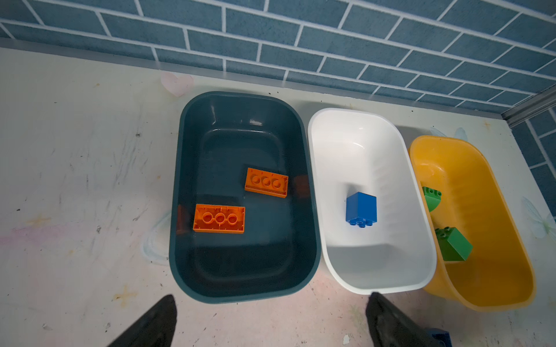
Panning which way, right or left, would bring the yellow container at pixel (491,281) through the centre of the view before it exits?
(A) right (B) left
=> (A)
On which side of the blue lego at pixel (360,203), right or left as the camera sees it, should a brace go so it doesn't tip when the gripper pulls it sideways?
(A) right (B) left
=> (B)
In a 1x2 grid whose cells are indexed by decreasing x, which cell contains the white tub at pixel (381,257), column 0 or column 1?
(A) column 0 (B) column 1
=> (A)
